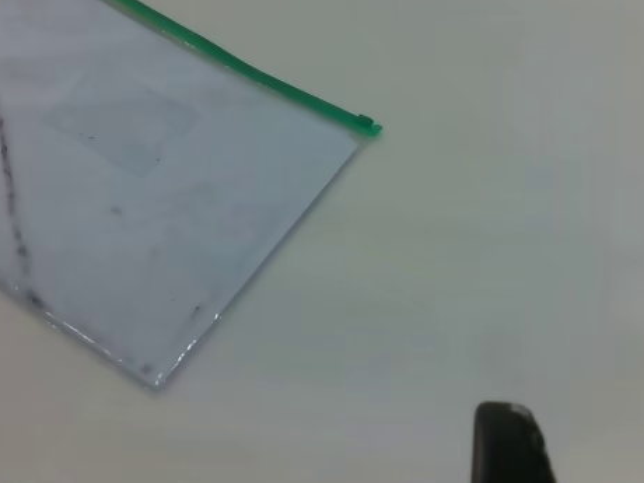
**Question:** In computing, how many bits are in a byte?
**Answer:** Eight

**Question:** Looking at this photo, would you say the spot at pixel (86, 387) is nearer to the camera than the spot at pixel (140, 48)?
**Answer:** yes

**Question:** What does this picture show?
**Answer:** A flat, clear plastic zip pouch lies on a pale surface, with a dark gripper tip showing at the bottom edge.

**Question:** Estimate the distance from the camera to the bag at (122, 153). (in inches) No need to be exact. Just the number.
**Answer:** 23

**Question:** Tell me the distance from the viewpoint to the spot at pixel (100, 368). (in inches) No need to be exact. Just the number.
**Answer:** 20

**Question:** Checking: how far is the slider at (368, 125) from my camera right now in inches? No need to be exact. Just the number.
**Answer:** 23

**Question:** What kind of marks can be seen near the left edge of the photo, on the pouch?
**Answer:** Dark, uneven smudges in a line

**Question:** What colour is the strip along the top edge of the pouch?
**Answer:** Green

